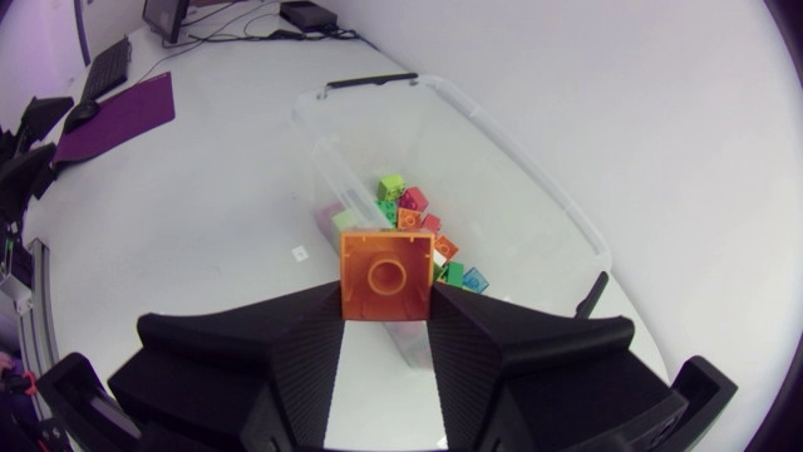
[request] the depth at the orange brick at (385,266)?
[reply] 0.095 m
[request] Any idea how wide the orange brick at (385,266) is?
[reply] 0.031 m
